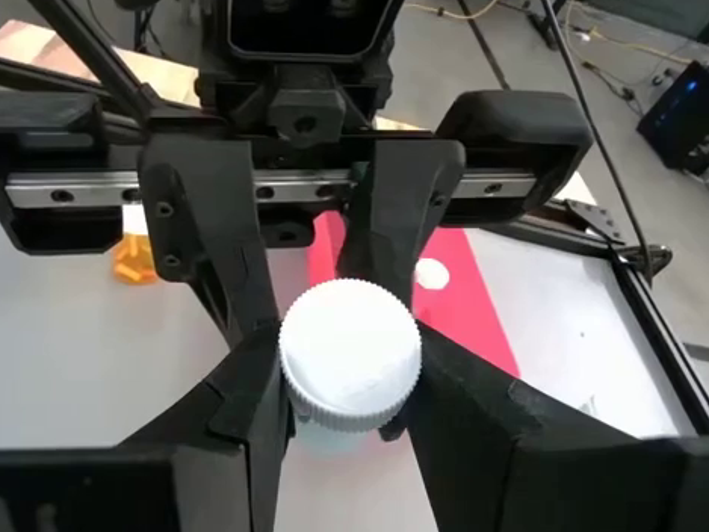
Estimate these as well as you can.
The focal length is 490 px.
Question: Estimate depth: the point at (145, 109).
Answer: Judging by eye, the point at (145, 109) is 421 millimeters from the camera.

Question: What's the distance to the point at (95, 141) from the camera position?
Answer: The point at (95, 141) lies at roughly 138 millimeters from the camera.

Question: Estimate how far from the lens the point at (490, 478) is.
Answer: From the lens, the point at (490, 478) is about 66 millimeters away.

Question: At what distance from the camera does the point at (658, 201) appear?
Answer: In this image, the depth of the point at (658, 201) is roughly 2612 millimeters.

